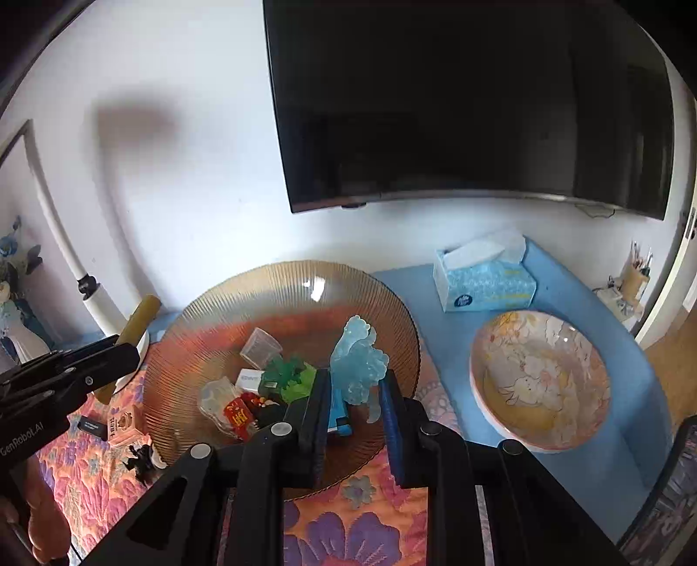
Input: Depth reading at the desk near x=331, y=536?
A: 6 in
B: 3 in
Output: A
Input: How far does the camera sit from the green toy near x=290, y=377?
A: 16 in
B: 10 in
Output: B
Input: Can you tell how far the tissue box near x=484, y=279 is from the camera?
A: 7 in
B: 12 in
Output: B
